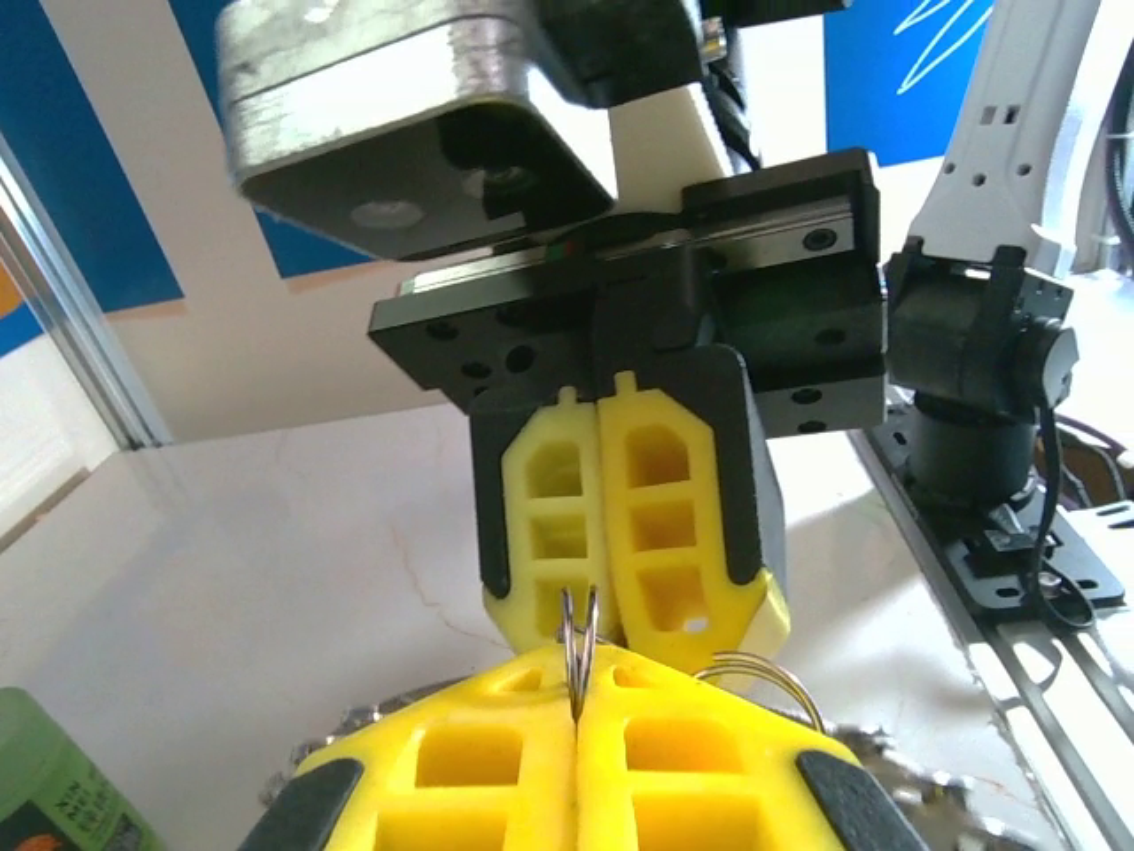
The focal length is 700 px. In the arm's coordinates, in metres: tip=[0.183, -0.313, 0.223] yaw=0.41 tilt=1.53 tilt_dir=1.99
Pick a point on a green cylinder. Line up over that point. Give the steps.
Green cylinder: at (50, 789)
Spot straight below the gripper: below the picture
Error right in the picture ≈ -0.234 m
Error up in the picture ≈ 0.101 m
Picture right, in the arm's axes = (cos(yaw), sin(yaw)) = (cos(0.41), sin(0.41)) = (0.917, 0.399)
Picture up, in the arm's axes = (-sin(yaw), cos(yaw)) = (-0.399, 0.917)
Move = error right × picture right + error up × picture up = -0.234 × (0.917, 0.399) + 0.101 × (-0.399, 0.917) = (-0.255, -0.001) m
Target = tip + move = (0.183, -0.313) + (-0.255, -0.001) = (-0.072, -0.314) m
Distance to move = √((-0.255)² + (-0.001)²) = 0.255 m
Lined up before moving (within 0.02 m)? 0.255 ≥ 0.02, so no
